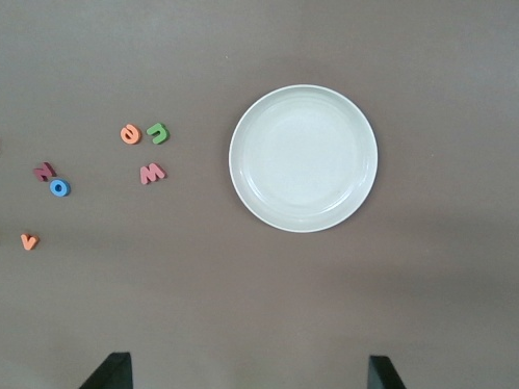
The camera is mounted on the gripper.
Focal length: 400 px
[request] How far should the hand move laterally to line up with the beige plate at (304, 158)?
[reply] right 0.048 meters
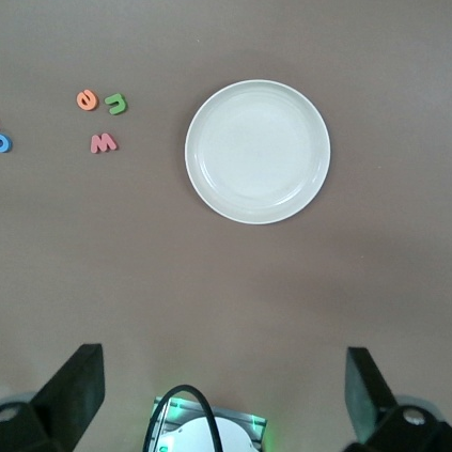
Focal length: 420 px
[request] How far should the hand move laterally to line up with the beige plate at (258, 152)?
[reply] right 0.018 meters
